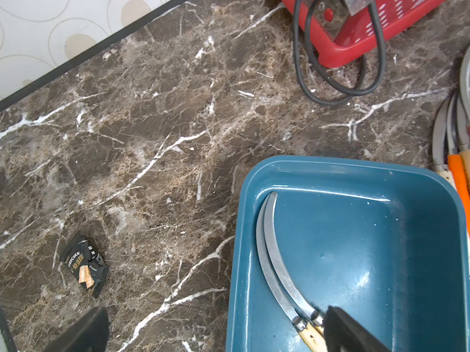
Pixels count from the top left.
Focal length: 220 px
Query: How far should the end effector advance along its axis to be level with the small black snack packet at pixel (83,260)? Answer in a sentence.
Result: Moving straight along its axis, the tool tip reaches the level of the small black snack packet at pixel (83,260) after 17.1 cm.
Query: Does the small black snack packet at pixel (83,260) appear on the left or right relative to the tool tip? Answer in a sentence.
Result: With respect to the fingers, the small black snack packet at pixel (83,260) is located on the left.
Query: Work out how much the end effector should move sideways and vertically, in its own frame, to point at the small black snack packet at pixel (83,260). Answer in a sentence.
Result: Aligning the claw with the small black snack packet at pixel (83,260) in the end effector's frame takes 18.5 cm to the left and 12.7 cm down.
